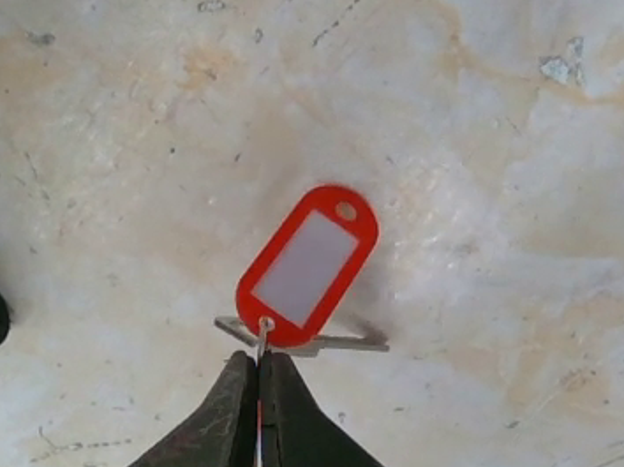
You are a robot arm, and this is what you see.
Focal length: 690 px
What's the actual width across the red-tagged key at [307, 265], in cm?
I'd say 2.2 cm.
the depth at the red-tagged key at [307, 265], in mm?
Maybe 165 mm.
